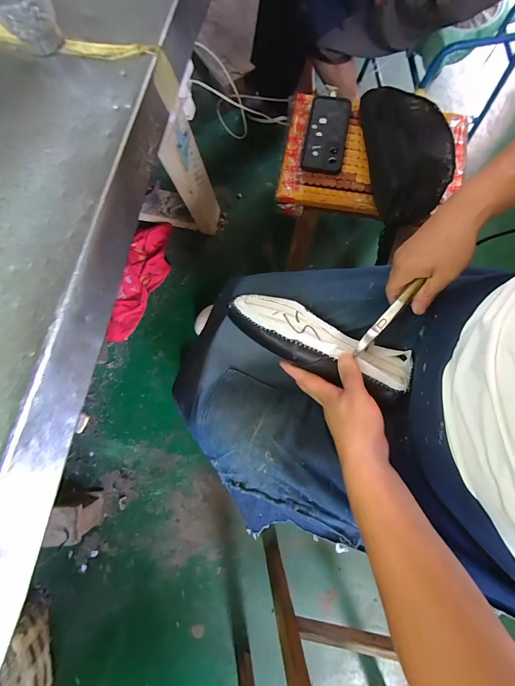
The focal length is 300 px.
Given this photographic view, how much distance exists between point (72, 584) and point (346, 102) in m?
1.424

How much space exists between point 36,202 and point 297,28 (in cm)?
71.6

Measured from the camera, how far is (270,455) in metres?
0.397

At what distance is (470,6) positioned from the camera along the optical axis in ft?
1.745

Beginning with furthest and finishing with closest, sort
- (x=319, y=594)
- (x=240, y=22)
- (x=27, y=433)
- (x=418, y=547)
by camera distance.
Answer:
(x=240, y=22)
(x=319, y=594)
(x=27, y=433)
(x=418, y=547)

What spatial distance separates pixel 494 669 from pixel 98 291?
440mm

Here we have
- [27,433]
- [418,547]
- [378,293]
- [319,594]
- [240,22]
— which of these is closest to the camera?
[418,547]

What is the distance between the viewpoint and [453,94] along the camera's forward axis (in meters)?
1.054

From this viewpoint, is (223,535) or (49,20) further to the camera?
(223,535)

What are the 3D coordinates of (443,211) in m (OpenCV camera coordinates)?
(0.209, -0.147, 0.302)

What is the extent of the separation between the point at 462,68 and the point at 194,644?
2.120 metres

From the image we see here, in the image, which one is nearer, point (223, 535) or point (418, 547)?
point (418, 547)

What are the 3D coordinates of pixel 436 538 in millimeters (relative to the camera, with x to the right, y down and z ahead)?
(165, 175, 271)

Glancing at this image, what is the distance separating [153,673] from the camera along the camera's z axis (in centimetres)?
89.6

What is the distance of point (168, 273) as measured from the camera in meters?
1.032

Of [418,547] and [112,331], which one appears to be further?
[112,331]

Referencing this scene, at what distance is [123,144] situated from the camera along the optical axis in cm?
31.0

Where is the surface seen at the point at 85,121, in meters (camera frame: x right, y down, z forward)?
(-0.182, -0.242, 0.317)

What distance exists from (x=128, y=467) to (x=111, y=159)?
35.62 inches

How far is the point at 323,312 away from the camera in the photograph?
42.0cm

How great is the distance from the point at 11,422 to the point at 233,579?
0.878 m

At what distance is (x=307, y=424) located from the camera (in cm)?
40.4

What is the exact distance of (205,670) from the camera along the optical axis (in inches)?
34.73
